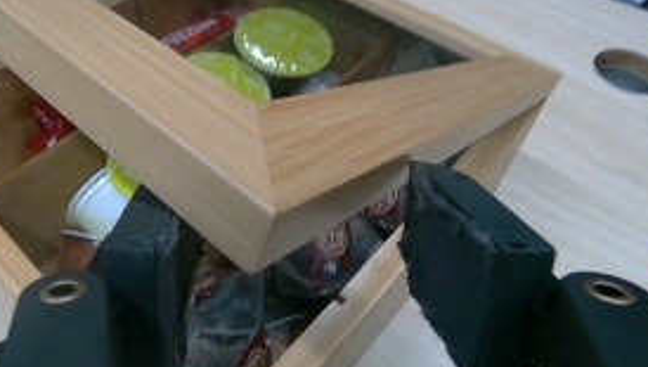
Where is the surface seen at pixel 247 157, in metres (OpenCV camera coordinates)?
(-0.013, -0.004, 0.082)

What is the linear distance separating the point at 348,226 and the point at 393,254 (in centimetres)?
2.3

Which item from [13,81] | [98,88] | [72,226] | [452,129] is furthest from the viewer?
[13,81]

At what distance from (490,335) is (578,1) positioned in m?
0.45

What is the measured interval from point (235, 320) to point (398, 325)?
89mm

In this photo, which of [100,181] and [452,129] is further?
[100,181]

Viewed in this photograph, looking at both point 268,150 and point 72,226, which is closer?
point 268,150

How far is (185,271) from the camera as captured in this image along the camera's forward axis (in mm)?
82

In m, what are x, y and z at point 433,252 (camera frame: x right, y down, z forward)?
(0.017, 0.011, 0.086)

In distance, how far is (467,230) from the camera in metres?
0.08

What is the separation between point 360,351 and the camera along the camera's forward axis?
23.4 cm

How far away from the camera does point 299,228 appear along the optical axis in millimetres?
85

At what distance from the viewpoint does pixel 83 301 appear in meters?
0.06

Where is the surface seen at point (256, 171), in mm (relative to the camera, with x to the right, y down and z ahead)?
(-11, -2, 80)

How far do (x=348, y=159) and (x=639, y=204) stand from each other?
0.29m

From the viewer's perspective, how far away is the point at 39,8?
0.325 feet

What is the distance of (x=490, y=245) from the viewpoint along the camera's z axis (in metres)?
0.07

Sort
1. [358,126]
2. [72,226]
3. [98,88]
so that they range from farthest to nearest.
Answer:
[72,226] > [358,126] > [98,88]

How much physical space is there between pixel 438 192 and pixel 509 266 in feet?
0.06

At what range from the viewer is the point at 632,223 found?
0.31m

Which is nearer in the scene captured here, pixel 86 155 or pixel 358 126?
pixel 358 126

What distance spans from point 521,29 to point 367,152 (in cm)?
36.9

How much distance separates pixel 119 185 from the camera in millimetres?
203
